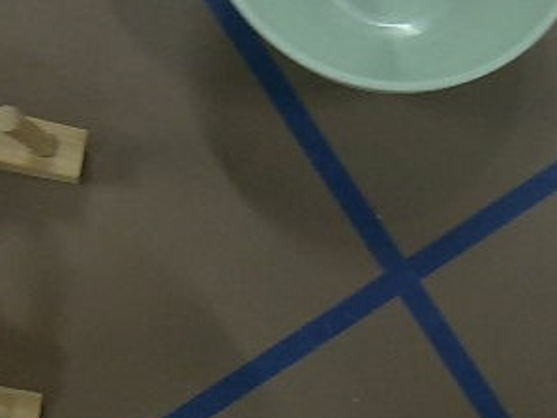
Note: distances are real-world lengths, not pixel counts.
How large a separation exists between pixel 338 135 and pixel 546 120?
8.4 centimetres

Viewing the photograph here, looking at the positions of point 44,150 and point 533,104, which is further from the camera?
point 533,104

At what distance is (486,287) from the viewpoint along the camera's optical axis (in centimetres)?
33.7

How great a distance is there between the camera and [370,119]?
346mm

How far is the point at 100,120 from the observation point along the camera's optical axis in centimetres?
34.9

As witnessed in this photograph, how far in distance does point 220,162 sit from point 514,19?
12.3cm

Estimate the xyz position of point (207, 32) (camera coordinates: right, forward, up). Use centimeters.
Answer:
(-2.8, 35.2, 6.9)

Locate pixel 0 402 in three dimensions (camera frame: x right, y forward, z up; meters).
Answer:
(-0.100, 0.319, -0.070)

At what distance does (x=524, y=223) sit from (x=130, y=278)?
0.156m

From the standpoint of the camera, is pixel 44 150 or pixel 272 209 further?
pixel 272 209

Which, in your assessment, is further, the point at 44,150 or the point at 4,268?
the point at 4,268

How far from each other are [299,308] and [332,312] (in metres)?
0.013

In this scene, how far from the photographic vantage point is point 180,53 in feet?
1.153

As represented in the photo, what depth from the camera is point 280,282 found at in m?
0.340

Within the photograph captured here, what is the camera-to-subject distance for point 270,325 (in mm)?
338

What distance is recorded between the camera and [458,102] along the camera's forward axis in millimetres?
346

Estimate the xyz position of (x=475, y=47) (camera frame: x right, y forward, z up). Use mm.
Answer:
(70, 309, 57)

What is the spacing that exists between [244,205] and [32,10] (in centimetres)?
11.2

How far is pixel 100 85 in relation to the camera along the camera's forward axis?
13.81 inches

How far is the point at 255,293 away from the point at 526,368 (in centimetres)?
11.0

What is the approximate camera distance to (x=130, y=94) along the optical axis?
350 mm
